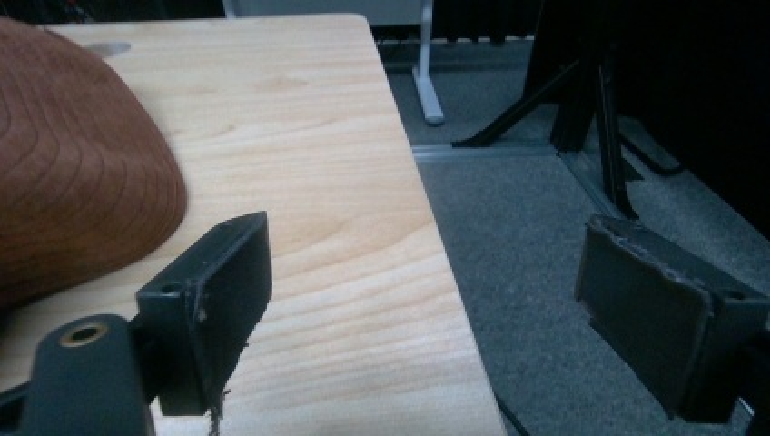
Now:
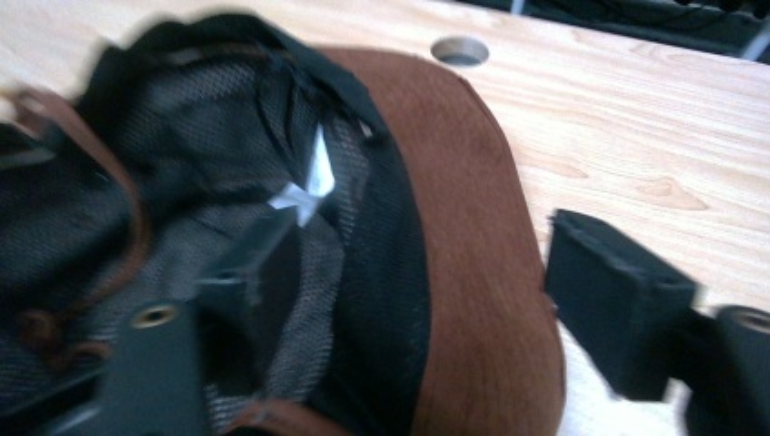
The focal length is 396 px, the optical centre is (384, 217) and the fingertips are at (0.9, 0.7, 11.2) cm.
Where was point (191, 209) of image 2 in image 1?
out of view
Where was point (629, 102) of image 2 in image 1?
[252, 48]
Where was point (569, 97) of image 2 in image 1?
[203, 54]
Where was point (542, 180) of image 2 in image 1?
[176, 102]
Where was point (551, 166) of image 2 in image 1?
[185, 93]
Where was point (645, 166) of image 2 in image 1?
[263, 74]
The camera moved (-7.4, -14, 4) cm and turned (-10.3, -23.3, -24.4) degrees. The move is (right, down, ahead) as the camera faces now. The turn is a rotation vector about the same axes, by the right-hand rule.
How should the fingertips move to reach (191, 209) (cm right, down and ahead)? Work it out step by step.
Same point in image 1: out of view, so can't triangulate
Depth by eye ≈ 22.0 cm
Right of the camera = (x - centre x) × depth / focal length = (191 - 384) × 22.0 / 396 = -10.7 cm
Down from the camera = (y - centre y) × depth / focal length = (209 - 217) × 22.0 / 396 = -0.4 cm
From the fingertips = (right, down, depth) - fingertips = (-10.7, -0.4, 22.0) - (0.9, 0.7, 11.2) = (-11.6, -1.1, 10.8) cm
Would closing now pinch that exact spot? no
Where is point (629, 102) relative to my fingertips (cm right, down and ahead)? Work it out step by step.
Same point in image 1: (252, 48)
Lens distortion: small
Without the rotation = (252, 48) rotated by (10.3, 23.3, 24.4) degrees = (513, -49)
Parallax in y = -49 - 102 = -151 px
Pixels from centre = -49 - 217 = -266 px
Depth = (focal length × move down - pixels from centre × move ahead) / parallax = (396 × (-14) - (-266) × 4) / (-151) = (-5544 - (-1064)) / (-151) = -4480 / (-151) = 29.7 cm
Right of the camera = (x - centre x) × depth / focal length = (629 - 384) × 29.7 / 396 = 18.4 cm
Down from the camera = (y - centre y) × depth / focal length = (102 - 217) × 29.7 / 396 = -8.6 cm
From the fingertips = (right, down, depth) - fingertips = (18.4, -8.6, 29.7) - (0.9, 0.7, 11.2) = (17.5, -9.3, 18.5) cm
Would closing now pinch that exact spot? no
